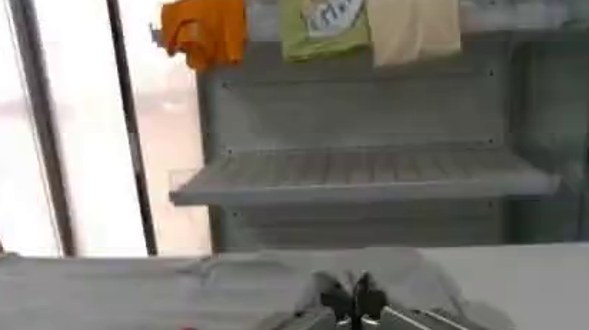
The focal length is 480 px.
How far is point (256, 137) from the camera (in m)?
1.448
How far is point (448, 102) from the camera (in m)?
1.393
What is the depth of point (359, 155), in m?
1.362
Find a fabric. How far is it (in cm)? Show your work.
Location: (323, 20)
Endpoints: (281, 29), (366, 20)
Apparent size = sqrt((366 - 281)^2 + (29 - 20)^2) = 85 px
Actual size: about 18.2 cm
Depth = focal length * actual size / apparent size = 480 * 18.2 / 85 = 102.8 cm
